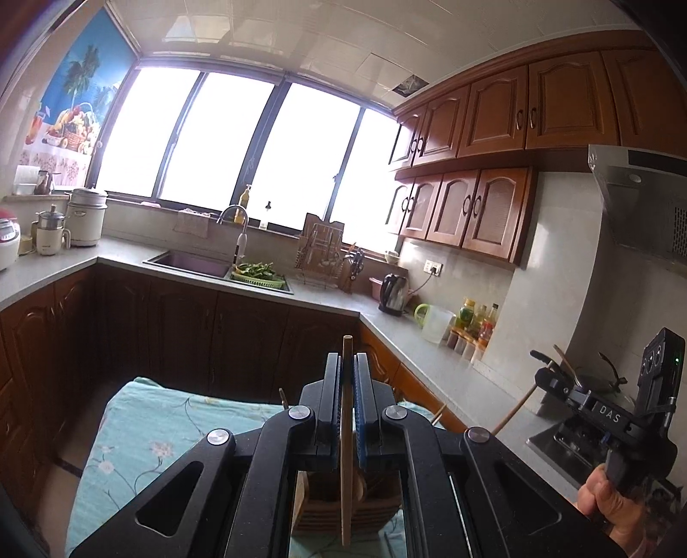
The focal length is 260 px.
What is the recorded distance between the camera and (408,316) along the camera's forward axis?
171.6 cm

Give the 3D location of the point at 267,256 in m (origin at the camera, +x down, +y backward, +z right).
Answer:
(-0.257, -1.764, -0.545)

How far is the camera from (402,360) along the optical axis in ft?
3.440

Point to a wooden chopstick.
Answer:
[346, 447]

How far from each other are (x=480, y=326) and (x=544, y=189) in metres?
0.813

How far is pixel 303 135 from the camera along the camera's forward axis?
1639mm

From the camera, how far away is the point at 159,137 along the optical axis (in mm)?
1385

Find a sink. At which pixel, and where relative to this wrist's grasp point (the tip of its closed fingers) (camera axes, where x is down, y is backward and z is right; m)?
(193, 262), offset (-0.239, -1.414, -1.006)

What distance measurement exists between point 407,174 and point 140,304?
1.889 m

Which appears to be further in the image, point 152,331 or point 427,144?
point 427,144

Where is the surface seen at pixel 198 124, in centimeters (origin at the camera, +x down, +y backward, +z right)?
(-120.7, -140.0, -105.6)

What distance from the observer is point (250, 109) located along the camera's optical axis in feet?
4.714

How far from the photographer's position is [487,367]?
102.0cm

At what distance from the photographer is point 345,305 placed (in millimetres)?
1505

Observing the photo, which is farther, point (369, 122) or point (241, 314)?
point (369, 122)

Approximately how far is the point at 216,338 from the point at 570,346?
1.580 m

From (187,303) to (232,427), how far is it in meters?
0.910

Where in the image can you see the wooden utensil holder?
(326, 502)

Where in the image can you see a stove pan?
(601, 378)

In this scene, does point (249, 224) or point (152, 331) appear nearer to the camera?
point (152, 331)

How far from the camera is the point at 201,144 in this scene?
1.456 meters

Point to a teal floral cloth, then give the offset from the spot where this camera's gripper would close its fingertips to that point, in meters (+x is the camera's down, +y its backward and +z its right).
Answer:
(142,434), offset (0.216, -0.190, -0.365)
